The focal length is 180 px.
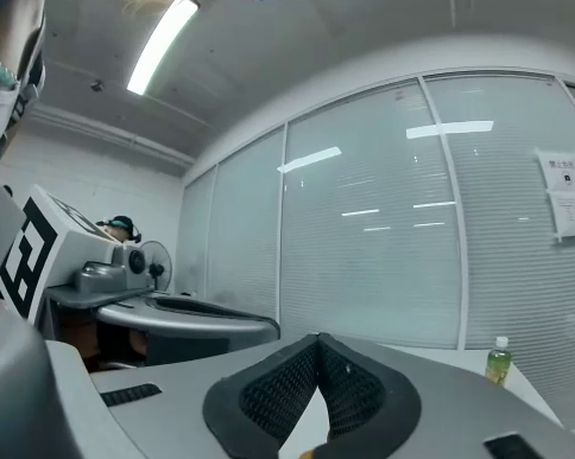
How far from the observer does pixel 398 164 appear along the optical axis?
875 mm

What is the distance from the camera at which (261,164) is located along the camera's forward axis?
5.332 ft

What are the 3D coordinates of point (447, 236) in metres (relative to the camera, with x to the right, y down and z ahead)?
(0.753, 0.018, 0.655)

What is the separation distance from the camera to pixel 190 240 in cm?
233.0

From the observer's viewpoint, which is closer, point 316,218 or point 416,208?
point 416,208

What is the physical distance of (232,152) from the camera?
2012 millimetres

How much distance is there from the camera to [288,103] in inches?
62.68

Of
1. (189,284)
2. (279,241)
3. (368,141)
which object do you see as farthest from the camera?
(189,284)

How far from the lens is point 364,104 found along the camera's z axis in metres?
1.08

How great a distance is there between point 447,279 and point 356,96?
1363mm

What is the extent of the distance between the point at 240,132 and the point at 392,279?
2.17 meters

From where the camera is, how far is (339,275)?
97.5 cm

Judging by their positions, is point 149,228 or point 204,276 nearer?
point 204,276

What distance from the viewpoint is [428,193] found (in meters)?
0.75

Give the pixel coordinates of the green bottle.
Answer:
[500, 362]

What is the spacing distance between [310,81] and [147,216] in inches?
112.01

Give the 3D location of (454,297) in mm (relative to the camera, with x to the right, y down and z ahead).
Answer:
(760, 300, 576)

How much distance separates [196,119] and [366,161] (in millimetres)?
2777
